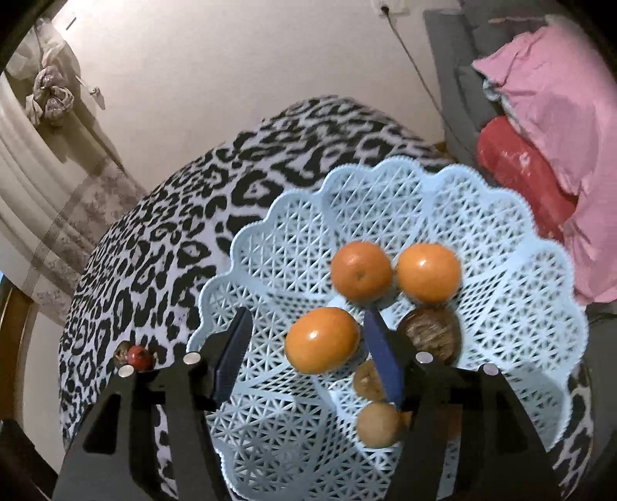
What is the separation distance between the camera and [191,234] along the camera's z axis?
26.9 centimetres

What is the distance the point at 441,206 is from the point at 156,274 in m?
0.31

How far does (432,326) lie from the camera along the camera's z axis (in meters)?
0.11

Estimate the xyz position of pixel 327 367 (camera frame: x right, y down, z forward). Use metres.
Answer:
(0.012, 0.063, 0.119)

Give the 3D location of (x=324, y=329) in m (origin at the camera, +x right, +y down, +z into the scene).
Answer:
(0.010, 0.040, 0.121)

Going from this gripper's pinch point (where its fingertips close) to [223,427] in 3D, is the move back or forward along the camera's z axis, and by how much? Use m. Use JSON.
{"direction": "back", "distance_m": 0.032}

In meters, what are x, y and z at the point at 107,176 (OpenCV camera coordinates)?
(-1.040, -0.401, 0.875)

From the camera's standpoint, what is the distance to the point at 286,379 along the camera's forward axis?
13.6 centimetres

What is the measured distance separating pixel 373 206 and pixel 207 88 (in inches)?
41.04

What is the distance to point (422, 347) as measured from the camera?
0.340ft

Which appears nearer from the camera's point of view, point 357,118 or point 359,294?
point 359,294

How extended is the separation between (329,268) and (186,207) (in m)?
0.26

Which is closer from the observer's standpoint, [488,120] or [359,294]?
[359,294]

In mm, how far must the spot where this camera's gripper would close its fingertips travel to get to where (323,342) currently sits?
17

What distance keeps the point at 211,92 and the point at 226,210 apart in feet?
2.97

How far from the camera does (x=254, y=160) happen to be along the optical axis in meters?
0.31

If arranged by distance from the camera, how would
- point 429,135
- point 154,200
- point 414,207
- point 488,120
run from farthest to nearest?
point 429,135
point 488,120
point 154,200
point 414,207

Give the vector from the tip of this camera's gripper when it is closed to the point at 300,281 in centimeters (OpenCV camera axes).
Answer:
(-0.5, -1.7, 3.7)

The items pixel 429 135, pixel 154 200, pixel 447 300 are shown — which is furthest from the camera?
pixel 429 135

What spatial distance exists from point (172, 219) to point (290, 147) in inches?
8.07

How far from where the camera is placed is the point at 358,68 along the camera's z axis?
0.80m

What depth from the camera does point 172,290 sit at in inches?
9.17

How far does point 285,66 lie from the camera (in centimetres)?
77.3

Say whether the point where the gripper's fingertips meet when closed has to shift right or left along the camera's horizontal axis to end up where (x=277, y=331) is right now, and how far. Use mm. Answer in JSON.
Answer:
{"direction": "left", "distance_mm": 20}

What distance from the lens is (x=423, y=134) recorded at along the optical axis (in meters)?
1.08

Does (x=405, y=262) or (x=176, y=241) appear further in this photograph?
(x=176, y=241)

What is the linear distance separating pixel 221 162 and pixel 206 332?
318mm
